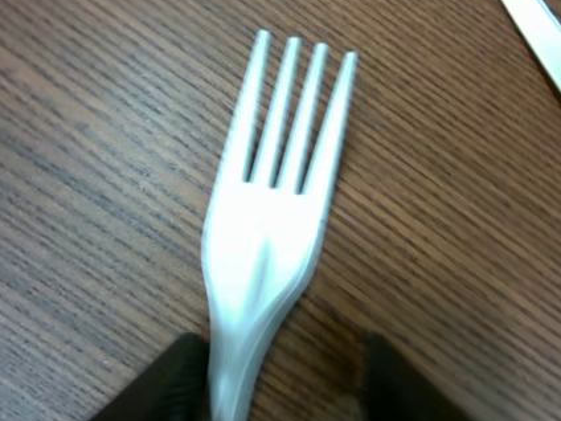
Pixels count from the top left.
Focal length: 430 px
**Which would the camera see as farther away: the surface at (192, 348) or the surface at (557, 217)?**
The surface at (557, 217) is further away.

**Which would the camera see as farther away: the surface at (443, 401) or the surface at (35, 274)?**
The surface at (35, 274) is further away.

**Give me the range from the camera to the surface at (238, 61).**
Its depth is about 109 millimeters.

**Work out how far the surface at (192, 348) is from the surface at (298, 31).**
About 81 millimeters apart.

